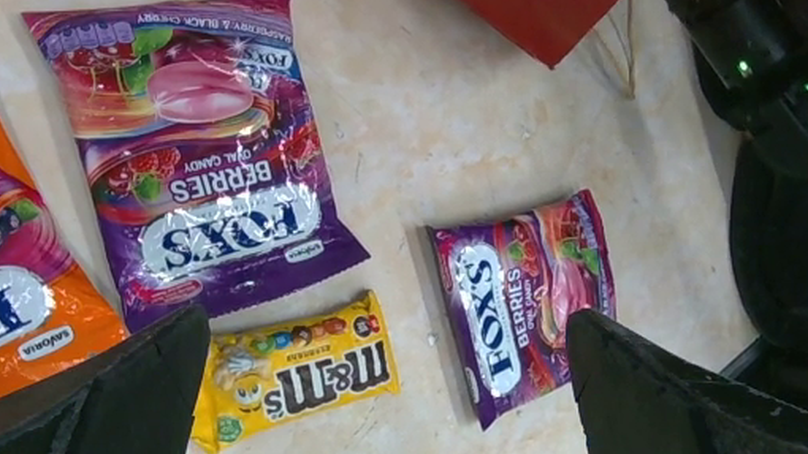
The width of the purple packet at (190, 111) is 0.119 m.
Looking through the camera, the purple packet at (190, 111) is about 0.312 m away.
